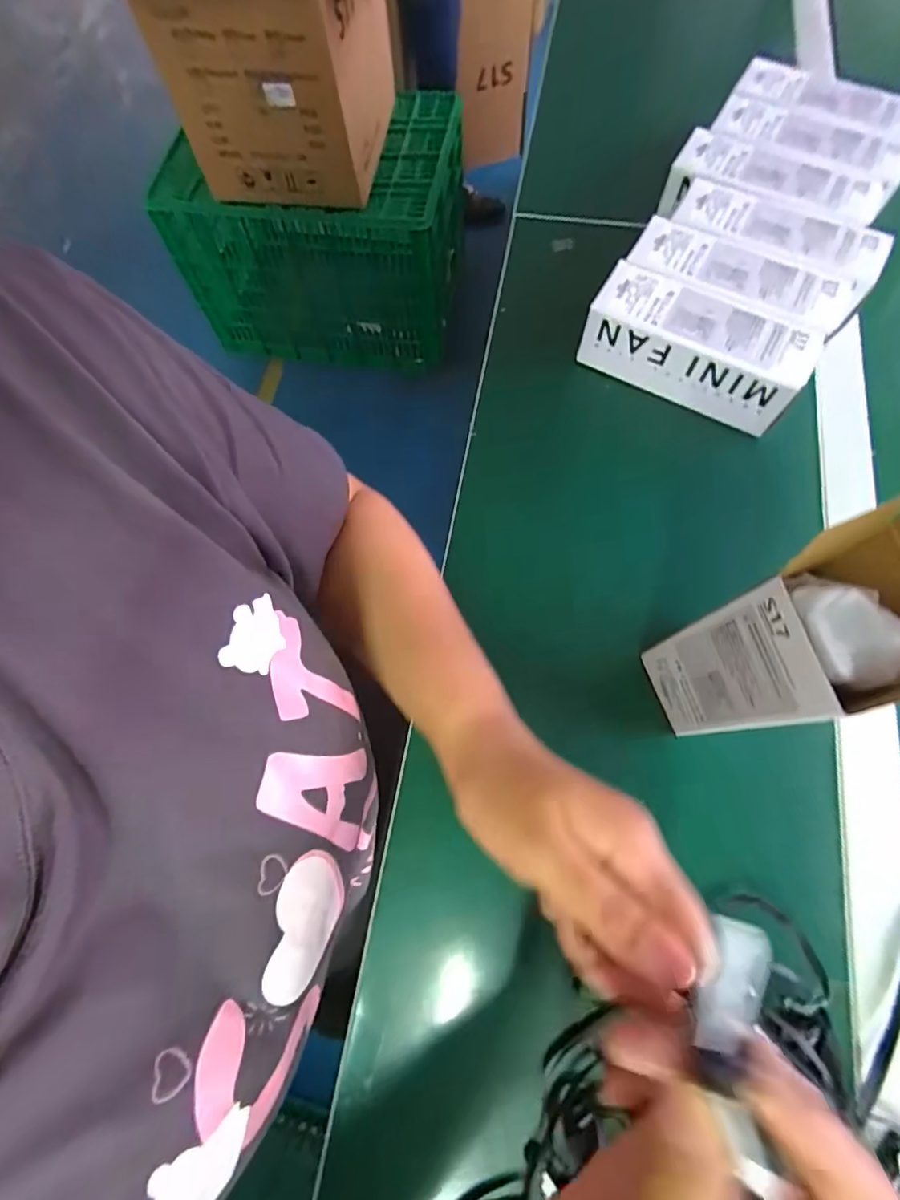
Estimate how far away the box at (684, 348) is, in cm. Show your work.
Edges: (591, 302), (801, 390)
Actual size ≈ 19.3 cm
Size in the image = √((801 - 591)² + (390 - 302)²) = 228 px
Focal length ≈ 510 px
Distance = focal length × actual size / size in the image = 510 × 19.3 / 228 = 43.2 cm
